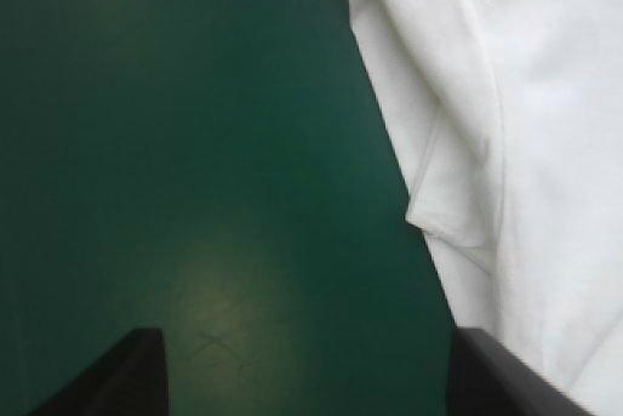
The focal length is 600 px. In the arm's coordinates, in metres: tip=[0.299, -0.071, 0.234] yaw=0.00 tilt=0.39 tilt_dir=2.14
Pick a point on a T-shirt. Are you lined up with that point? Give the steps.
T-shirt: at (553, 134)
Where the gripper would land: (383, 269)
Gap right in the picture ≈ 0.072 m
Gap up in the picture ≈ 0.057 m
Picture right, in the arm's axes = (cos(yaw), sin(yaw)) = (cos(0.00), sin(0.00)) = (1.000, 0.000)
Picture up, in the arm's axes = (-sin(yaw), cos(yaw)) = (0.000, 1.000)
Move = gap right × picture right + gap up × picture up = 0.072 × (1.000, 0.000) + 0.057 × (0.000, 1.000) = (0.072, 0.057) m
Goal = tip + move = (0.299, -0.071) + (0.072, 0.057) = (0.371, -0.014) m
Length of the move = √(0.072² + 0.057²) = 0.092 m
Lined up (within 0.02 m)? 0.092 ≥ 0.02, so no
